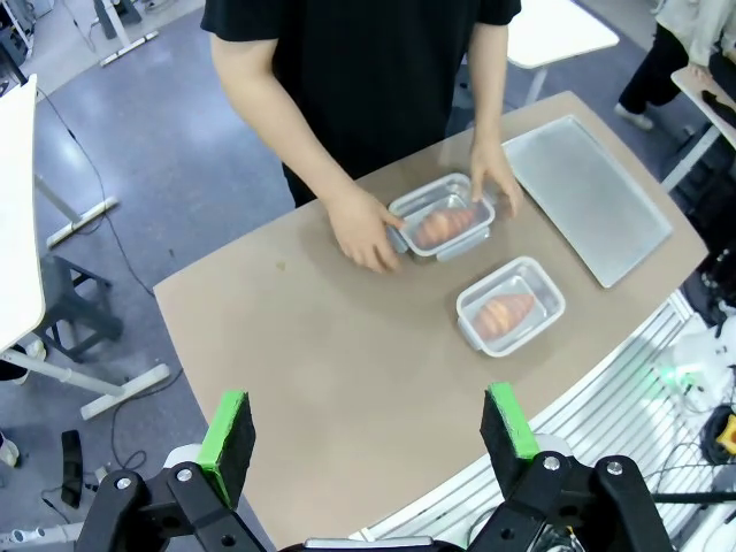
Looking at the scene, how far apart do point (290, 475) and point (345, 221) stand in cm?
44.8

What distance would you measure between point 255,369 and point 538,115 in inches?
36.11

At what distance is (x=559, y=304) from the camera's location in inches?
28.00

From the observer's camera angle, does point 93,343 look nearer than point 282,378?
No

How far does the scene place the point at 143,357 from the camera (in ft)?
5.321

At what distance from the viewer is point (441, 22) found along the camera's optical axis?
0.608 metres

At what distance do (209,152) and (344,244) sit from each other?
162.1cm

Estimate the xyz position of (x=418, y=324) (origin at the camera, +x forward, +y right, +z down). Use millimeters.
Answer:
(759, 92, 78)

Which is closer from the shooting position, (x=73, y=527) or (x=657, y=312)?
(x=657, y=312)

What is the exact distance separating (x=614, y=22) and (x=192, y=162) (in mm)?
3499

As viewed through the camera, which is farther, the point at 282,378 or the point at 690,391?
the point at 690,391

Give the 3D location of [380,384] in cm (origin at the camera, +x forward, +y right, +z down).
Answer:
(71.7, 2.2, 18.0)

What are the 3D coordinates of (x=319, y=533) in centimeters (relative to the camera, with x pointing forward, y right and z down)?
(61.8, -8.2, 42.6)

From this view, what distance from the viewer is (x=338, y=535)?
24.24 inches

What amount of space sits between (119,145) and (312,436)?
220.7 centimetres

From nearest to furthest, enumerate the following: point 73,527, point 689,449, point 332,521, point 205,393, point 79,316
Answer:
point 332,521, point 205,393, point 689,449, point 73,527, point 79,316

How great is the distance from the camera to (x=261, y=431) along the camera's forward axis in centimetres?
68.4

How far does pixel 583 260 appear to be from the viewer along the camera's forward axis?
80.8 cm

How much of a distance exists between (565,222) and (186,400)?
59.69 inches

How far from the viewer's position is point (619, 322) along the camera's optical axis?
2.486 ft

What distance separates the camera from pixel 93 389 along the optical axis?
1.334 m

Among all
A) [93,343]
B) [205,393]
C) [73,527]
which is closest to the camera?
[205,393]

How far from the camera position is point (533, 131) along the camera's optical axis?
93.7cm
